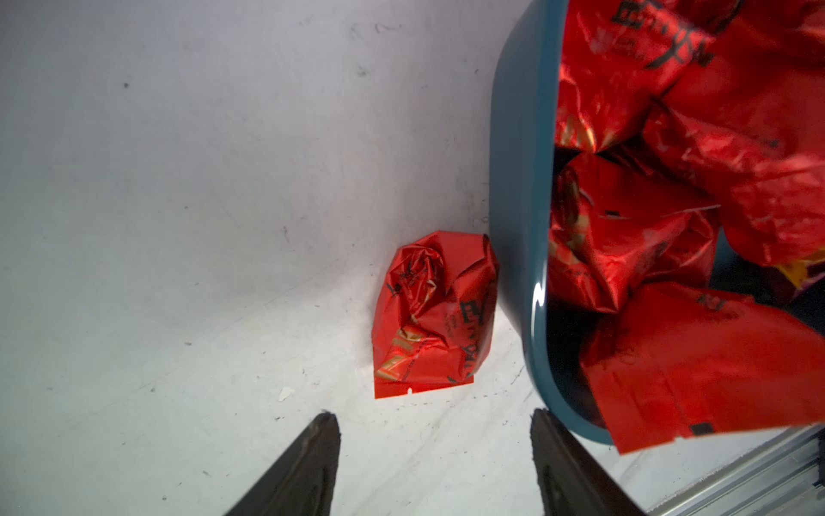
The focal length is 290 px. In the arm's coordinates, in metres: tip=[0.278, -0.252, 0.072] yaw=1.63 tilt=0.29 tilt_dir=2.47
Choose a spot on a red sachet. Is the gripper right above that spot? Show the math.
Red sachet: at (435, 312)
Going straight down, the gripper lands at: (407, 371)
Error right in the image ~ 0.010 m
Error up in the image ~ 0.026 m
Image right, in the arm's axes = (cos(yaw), sin(yaw)) = (cos(1.63), sin(1.63)) = (-0.059, 0.998)
Image up, in the arm's axes = (-sin(yaw), cos(yaw)) = (-0.998, -0.059)
Move = error right * image right + error up * image up = 0.010 * (-0.059, 0.998) + 0.026 * (-0.998, -0.059) = (-0.027, 0.008) m
Goal = tip + move = (0.278, -0.252) + (-0.027, 0.008) = (0.251, -0.244) m
Length of the move = sqrt((-0.027)**2 + 0.008**2) = 0.028 m
Lined up (within 0.02 m)? 0.028 >= 0.02, so no
